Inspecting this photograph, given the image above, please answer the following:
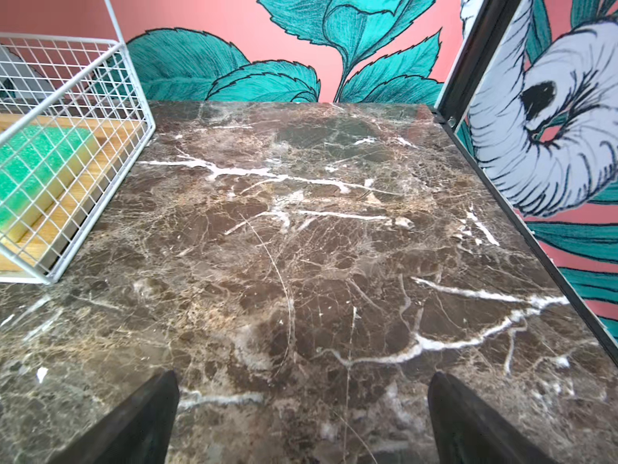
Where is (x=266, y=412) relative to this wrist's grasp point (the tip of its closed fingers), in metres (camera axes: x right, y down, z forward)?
(-0.020, 0.042, 0.050)

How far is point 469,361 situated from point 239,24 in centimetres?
42.0

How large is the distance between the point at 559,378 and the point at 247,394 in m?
0.195

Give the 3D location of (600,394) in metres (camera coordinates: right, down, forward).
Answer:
(0.179, 0.093, 0.163)

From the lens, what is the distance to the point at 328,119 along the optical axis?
0.348 metres

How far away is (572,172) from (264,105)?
35.4cm

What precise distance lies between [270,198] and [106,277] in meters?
0.142

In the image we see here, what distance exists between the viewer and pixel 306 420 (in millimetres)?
142

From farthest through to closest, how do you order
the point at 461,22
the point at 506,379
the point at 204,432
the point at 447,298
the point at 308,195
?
the point at 461,22, the point at 308,195, the point at 447,298, the point at 506,379, the point at 204,432

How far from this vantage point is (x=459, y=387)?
0.084m

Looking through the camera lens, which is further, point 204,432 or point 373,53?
point 373,53

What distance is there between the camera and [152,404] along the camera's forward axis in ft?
0.252

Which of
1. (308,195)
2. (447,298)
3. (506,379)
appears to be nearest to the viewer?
(506,379)

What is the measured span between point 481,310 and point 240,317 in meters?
0.173

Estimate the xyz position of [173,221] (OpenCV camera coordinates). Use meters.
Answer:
(-0.119, -0.008, 0.224)

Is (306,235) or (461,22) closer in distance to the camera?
(306,235)

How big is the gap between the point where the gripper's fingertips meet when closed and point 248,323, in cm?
8.9

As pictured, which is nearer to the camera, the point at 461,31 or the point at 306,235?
the point at 306,235

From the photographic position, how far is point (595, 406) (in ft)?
0.520

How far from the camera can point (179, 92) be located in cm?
38.8

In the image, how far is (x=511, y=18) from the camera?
1.117ft

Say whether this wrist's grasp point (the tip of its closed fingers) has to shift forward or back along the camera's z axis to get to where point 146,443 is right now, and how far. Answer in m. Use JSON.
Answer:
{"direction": "back", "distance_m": 0.017}

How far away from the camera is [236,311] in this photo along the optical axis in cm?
17.9

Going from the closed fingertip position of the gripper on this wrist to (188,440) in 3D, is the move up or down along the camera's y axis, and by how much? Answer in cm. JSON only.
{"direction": "down", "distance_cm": 5.0}

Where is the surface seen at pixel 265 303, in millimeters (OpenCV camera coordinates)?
(-31, 48, 184)

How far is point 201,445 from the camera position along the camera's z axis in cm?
13.2

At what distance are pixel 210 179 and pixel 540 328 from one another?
295mm
